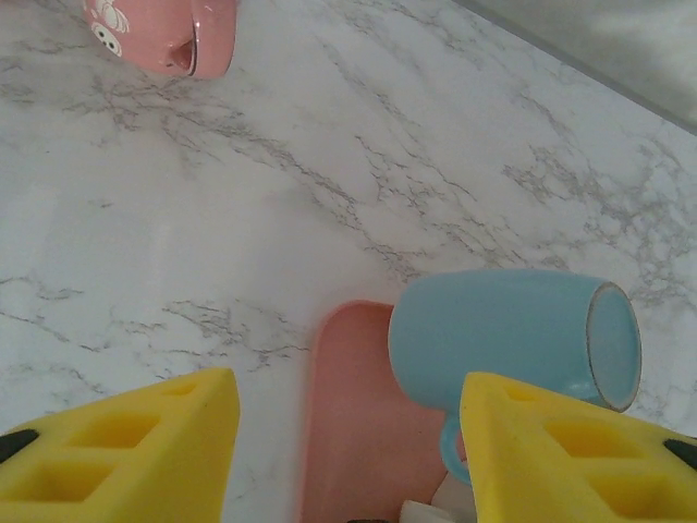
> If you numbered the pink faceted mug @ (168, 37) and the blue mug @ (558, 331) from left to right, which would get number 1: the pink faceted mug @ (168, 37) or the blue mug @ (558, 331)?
the pink faceted mug
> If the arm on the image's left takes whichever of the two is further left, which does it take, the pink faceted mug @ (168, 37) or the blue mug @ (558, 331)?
the pink faceted mug
